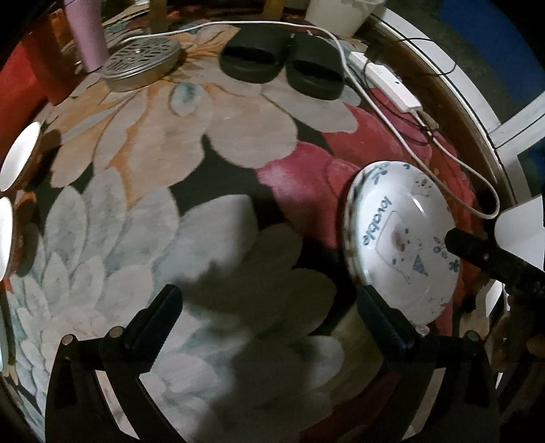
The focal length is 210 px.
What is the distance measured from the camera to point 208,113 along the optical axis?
220 millimetres

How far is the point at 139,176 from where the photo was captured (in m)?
0.184

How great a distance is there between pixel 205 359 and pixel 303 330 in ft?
0.312

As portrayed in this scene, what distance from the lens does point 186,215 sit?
185 mm

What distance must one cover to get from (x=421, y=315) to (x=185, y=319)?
0.241m

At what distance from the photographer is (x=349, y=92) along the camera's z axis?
0.294 m

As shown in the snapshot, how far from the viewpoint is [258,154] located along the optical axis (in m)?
0.218

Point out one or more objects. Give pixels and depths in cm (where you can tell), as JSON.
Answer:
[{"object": "perforated metal lid", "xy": [143, 63]}, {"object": "pink cup", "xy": [87, 34]}, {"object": "rug", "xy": [170, 204], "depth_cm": 18.4}]

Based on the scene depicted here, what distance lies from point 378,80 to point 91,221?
52.6cm

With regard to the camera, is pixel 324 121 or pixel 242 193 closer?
pixel 242 193

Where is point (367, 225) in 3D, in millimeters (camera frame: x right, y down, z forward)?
(100, -2, 202)

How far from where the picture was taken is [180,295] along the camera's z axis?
103 mm

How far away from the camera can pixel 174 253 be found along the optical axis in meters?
0.174

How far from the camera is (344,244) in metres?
0.182

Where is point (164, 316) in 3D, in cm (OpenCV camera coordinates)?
(-5.1, 4.3, 8.5)

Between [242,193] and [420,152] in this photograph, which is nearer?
[242,193]

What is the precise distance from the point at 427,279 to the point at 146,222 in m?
0.325

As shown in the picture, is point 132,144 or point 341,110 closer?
point 132,144
